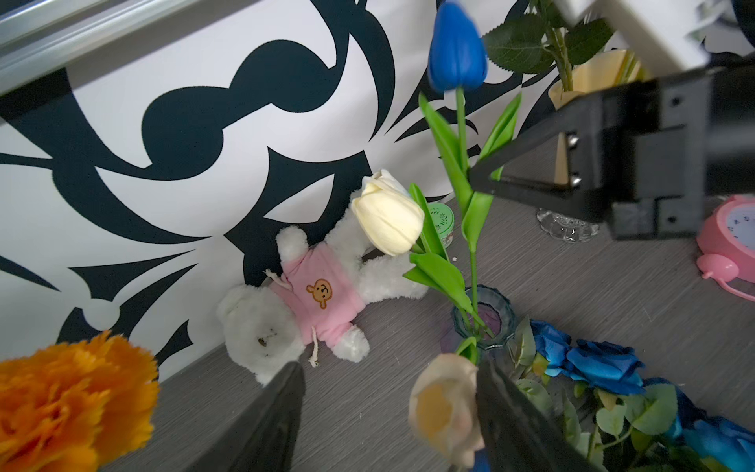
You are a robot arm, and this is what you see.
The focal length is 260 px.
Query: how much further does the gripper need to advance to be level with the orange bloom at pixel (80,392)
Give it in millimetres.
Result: about 9mm
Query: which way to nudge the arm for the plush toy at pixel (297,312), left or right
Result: left
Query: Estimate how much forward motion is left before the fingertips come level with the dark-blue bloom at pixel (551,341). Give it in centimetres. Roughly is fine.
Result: about 16cm
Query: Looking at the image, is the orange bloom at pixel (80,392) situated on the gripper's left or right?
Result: left
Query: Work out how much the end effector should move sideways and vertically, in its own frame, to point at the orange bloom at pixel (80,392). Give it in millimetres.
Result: 130mm to the left / 22mm down
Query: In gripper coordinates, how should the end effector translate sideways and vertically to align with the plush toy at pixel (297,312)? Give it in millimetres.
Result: 125mm to the left / 185mm down
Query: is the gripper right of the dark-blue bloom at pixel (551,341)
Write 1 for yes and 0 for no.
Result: 0
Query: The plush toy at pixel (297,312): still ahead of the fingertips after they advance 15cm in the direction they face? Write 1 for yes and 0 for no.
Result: 1
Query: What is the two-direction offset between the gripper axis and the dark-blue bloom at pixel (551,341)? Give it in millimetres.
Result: 198mm to the right / 165mm down
